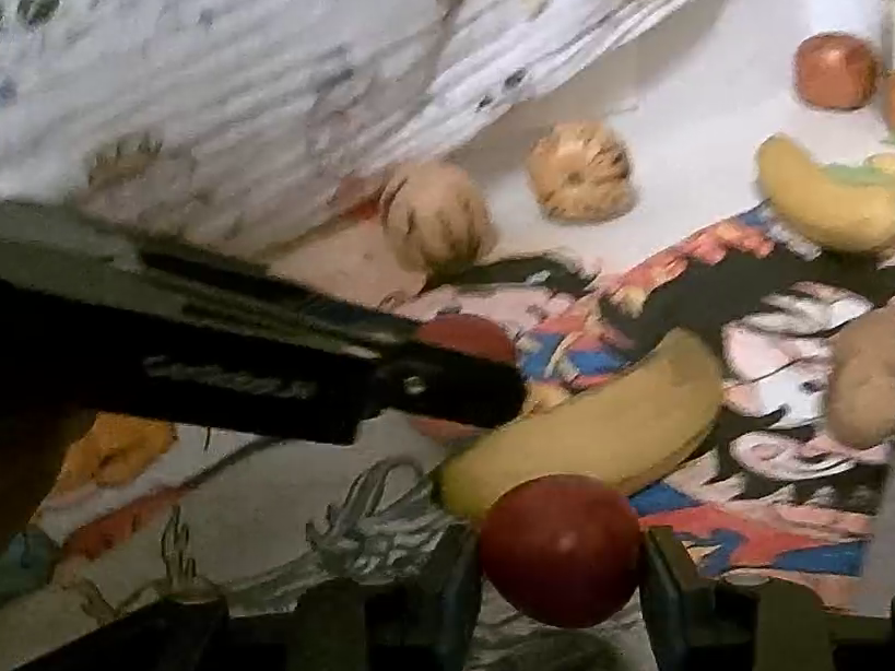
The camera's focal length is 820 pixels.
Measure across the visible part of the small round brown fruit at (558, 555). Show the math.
Actual size ≈ 2.7 cm
Opposite edges: (549, 624), (569, 474)
Apparent size = sqrt((569 - 549)^2 + (624 - 474)^2) = 151 px
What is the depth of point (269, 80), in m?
0.324
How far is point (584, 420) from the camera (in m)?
0.215
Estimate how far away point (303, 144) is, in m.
0.349
